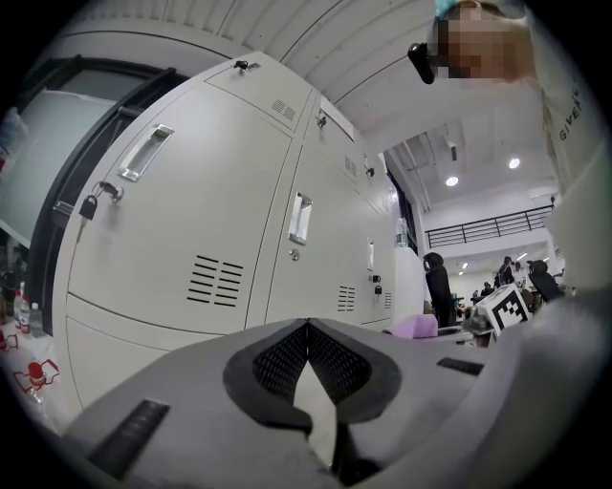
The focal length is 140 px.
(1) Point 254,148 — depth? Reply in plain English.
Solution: Point 254,148 sits about 24.3 cm away.
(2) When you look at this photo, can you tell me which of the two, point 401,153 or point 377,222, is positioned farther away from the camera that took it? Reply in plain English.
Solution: Point 401,153 is farther.
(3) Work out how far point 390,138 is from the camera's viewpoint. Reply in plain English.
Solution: Approximately 129.2 cm.
